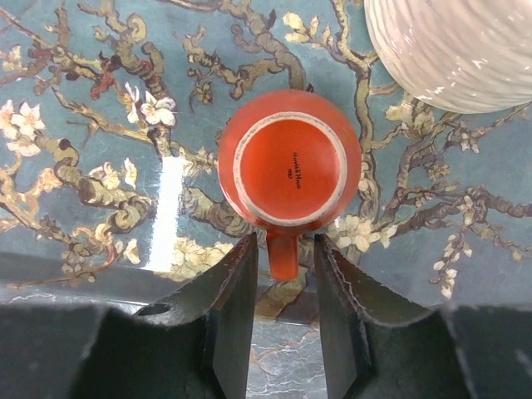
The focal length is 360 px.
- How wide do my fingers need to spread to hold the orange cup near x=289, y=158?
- 5.0 cm
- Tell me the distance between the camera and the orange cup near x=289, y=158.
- 12.0 cm
